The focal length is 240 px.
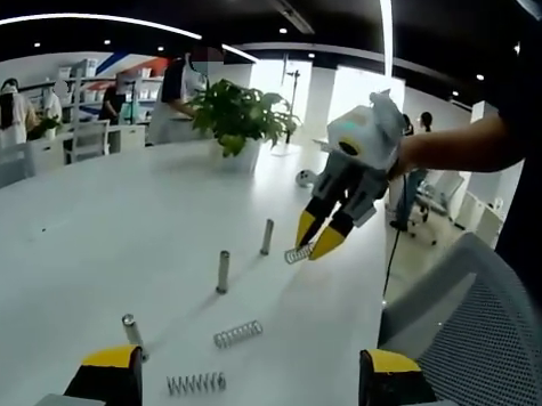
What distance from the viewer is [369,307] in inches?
11.42

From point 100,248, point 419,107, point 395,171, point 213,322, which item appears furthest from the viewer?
point 419,107

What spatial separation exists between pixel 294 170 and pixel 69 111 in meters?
4.372

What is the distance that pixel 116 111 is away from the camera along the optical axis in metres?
2.873

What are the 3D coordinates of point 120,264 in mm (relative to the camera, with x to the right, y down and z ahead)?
(-214, 81, 288)

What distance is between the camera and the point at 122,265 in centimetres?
28.7

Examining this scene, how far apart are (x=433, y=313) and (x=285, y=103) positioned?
754mm

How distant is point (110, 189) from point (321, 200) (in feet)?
1.820

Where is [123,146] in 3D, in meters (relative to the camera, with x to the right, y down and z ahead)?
(-1.701, -0.729, 2.420)

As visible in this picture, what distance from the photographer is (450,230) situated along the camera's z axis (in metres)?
3.473

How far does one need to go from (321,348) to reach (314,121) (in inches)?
194.20

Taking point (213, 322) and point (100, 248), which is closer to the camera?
point (213, 322)

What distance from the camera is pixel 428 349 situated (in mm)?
188

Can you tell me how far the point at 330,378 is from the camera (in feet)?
0.602

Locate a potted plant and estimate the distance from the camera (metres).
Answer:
(240,116), 0.739 metres

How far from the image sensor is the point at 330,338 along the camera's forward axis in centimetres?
23.4

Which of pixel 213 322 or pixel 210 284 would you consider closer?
pixel 213 322

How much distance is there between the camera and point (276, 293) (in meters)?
0.294
